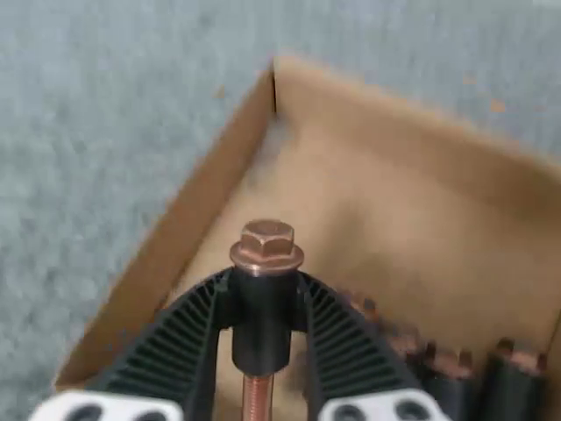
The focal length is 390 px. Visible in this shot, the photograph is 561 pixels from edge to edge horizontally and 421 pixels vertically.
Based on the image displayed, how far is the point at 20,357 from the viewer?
176 mm

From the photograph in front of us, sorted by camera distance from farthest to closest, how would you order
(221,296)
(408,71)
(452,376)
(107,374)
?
(408,71)
(452,376)
(221,296)
(107,374)

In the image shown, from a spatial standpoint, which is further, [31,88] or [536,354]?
[31,88]

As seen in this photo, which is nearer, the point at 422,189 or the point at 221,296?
the point at 221,296

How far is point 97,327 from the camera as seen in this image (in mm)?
154

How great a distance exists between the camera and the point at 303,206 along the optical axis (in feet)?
0.63

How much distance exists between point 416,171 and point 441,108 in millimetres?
42

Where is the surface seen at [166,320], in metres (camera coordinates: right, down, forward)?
(-0.030, 0.027, 0.098)

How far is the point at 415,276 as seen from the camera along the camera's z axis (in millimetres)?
176

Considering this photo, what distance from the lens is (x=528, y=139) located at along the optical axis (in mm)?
199

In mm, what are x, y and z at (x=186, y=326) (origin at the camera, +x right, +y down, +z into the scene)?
(-26, 29, 98)

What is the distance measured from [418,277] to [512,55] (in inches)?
5.63

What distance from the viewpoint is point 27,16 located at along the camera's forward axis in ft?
0.87

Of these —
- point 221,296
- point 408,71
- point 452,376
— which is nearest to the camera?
point 221,296

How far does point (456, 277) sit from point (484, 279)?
0.47 inches

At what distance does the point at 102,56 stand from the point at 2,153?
0.269ft

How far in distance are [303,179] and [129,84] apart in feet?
0.41

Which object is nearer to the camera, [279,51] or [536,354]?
[536,354]

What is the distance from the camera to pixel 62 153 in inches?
8.67

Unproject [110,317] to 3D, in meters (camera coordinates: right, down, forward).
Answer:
(-0.071, 0.042, 0.158)

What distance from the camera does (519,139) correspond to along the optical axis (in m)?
0.20

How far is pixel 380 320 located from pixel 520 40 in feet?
0.60

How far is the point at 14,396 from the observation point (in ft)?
0.56
